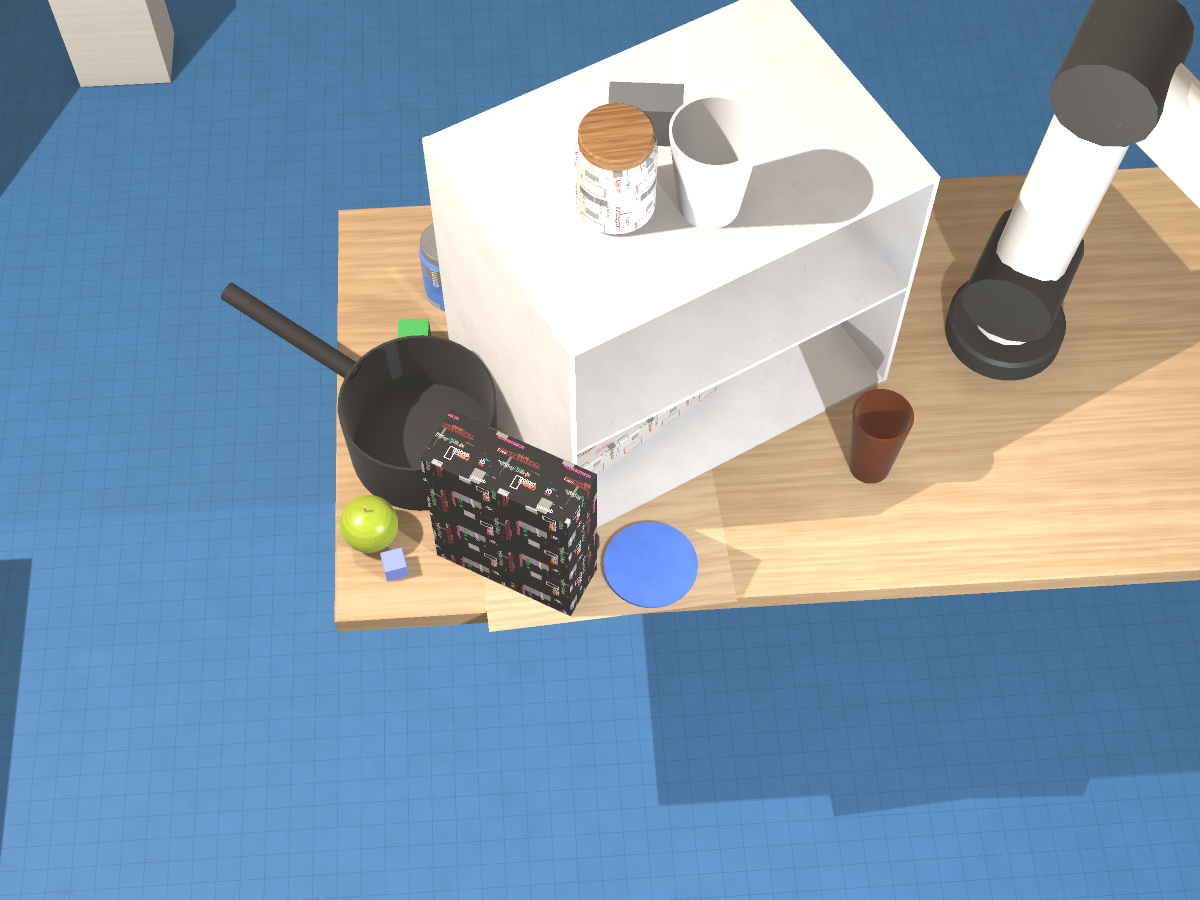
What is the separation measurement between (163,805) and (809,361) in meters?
1.10

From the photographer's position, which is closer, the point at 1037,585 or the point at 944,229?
the point at 1037,585

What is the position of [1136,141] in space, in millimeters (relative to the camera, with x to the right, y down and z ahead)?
(496, -285, 1626)

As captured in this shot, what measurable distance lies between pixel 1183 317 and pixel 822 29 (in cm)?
125.8

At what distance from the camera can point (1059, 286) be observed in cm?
189.6

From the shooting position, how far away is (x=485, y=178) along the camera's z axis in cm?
169.1

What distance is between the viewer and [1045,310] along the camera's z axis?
1882 millimetres

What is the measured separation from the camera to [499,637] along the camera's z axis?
2539 millimetres

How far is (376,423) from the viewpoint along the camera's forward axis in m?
1.98

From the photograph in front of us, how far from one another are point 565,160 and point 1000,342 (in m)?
0.59

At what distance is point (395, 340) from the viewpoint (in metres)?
1.92

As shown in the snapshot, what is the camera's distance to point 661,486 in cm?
193.3

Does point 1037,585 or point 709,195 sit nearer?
point 709,195

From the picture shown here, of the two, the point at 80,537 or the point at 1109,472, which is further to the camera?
the point at 80,537

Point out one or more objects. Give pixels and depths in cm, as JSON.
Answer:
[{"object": "coaster", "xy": [650, 564], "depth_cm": 188.7}]

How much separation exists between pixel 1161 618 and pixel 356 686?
116.8 centimetres

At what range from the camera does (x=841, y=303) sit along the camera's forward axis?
1.84 metres

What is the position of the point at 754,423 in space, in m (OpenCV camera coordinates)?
(0.173, -0.030, 1.973)
